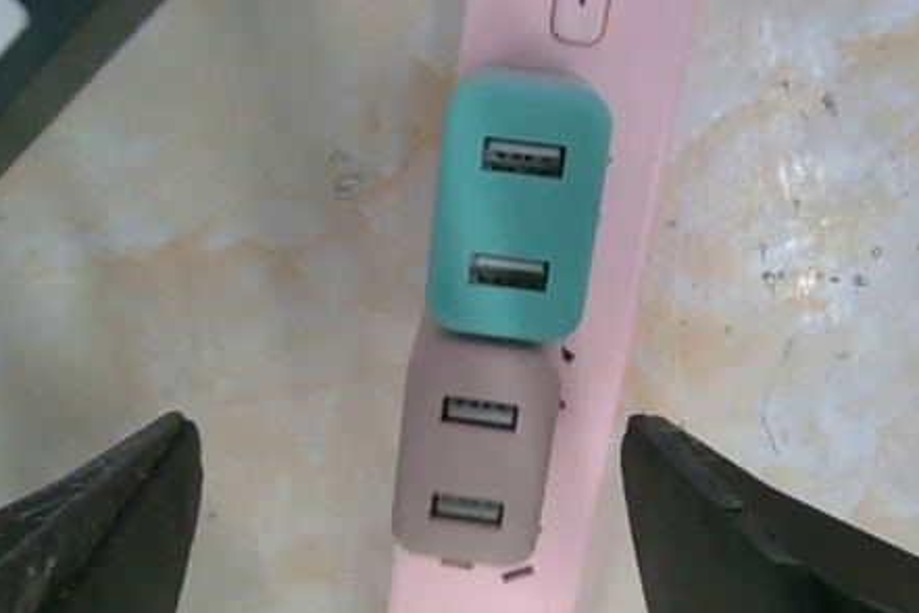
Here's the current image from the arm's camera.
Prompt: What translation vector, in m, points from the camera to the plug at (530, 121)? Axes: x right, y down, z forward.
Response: (0.013, -0.028, 0.135)

